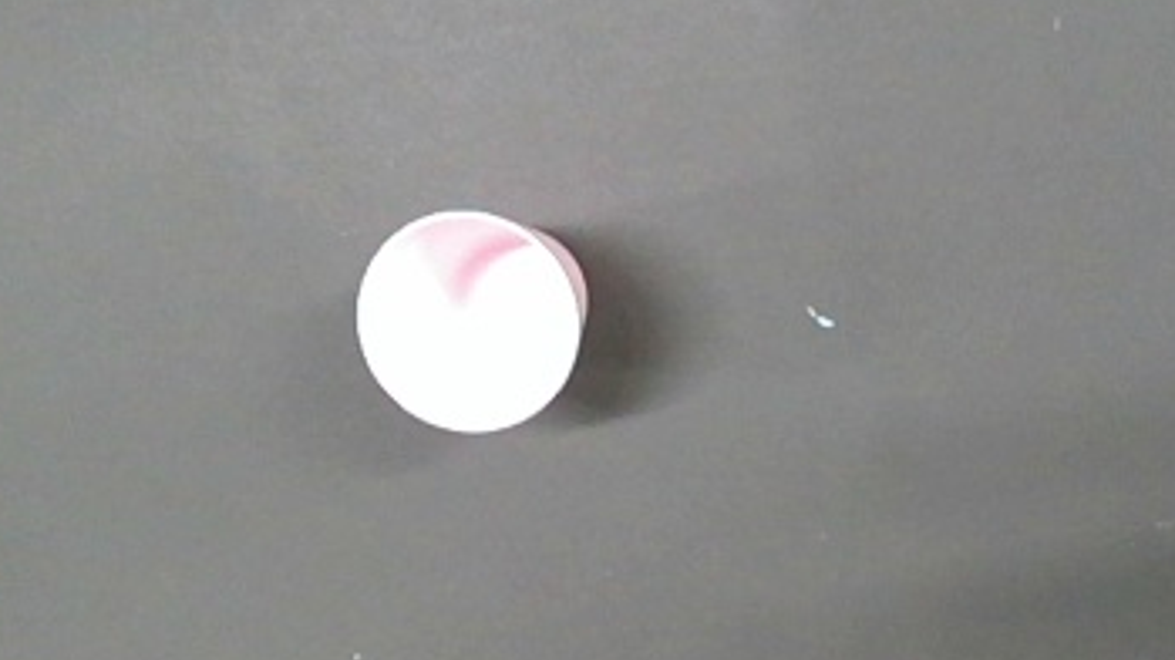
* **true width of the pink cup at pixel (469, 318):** 8.0 cm.
